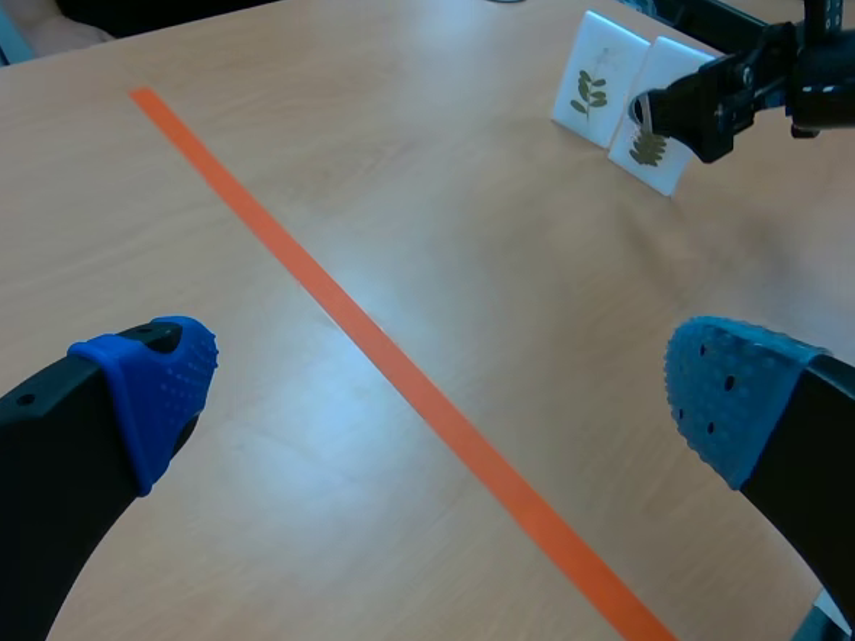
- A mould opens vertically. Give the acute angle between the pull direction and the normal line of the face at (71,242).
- 0 deg
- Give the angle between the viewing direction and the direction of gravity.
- 38 deg
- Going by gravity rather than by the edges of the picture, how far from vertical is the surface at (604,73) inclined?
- 0 deg
